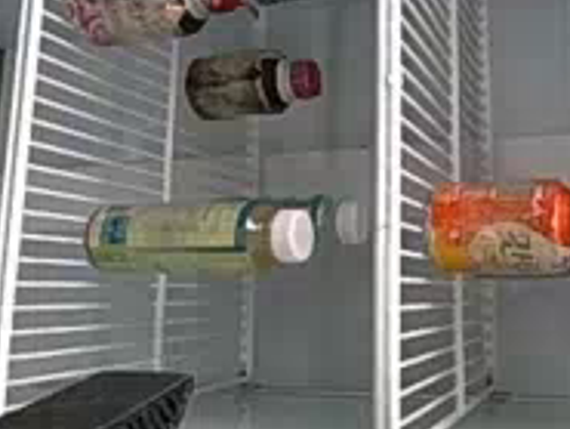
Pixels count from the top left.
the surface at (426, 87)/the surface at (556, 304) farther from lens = the surface at (556, 304)
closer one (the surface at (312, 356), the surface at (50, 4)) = the surface at (50, 4)
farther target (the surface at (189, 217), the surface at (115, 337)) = the surface at (115, 337)
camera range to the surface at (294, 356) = 79.2 cm
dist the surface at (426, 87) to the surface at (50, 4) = 29.4 cm
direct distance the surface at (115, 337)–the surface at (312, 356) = 22.7 cm
